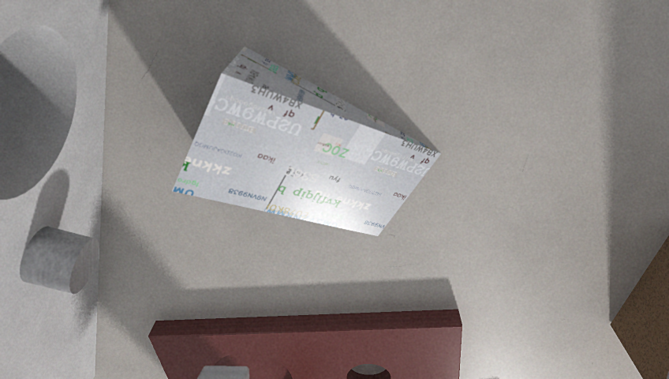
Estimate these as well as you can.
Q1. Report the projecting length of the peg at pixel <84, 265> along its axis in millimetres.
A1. 15

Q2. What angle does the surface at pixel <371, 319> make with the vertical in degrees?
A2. 0

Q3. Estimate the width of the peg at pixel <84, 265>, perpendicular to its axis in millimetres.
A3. 19

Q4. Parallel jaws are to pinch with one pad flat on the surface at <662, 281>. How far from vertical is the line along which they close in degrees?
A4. 90

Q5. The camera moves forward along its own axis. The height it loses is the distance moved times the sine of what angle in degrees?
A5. 58

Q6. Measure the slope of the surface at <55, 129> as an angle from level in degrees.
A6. 37

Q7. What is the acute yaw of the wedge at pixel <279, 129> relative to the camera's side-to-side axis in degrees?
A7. 29

